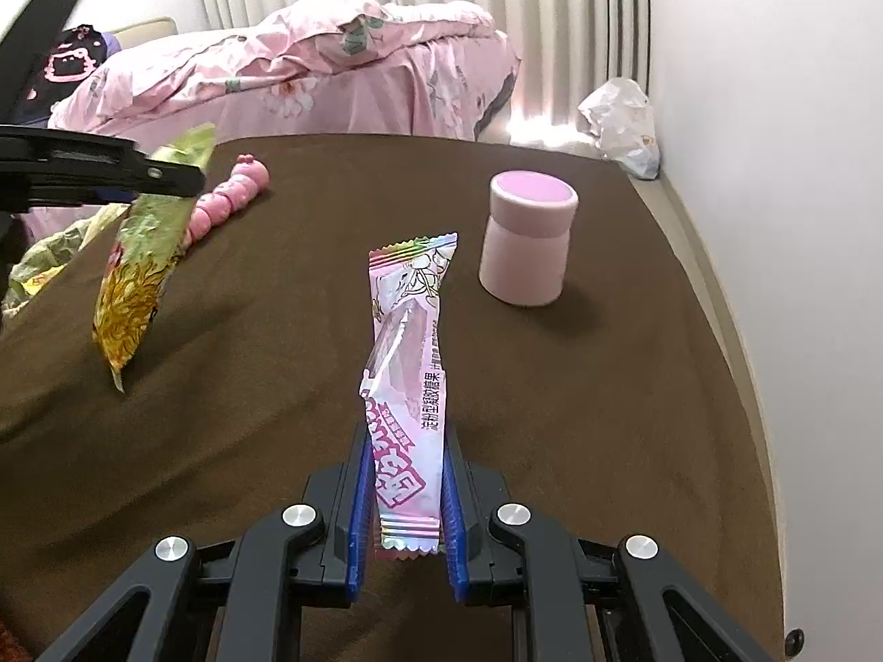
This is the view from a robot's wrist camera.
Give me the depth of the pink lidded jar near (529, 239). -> 21.4 centimeters
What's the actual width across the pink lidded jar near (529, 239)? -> 4.8 centimeters
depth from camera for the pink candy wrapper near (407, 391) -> 10.9 centimeters
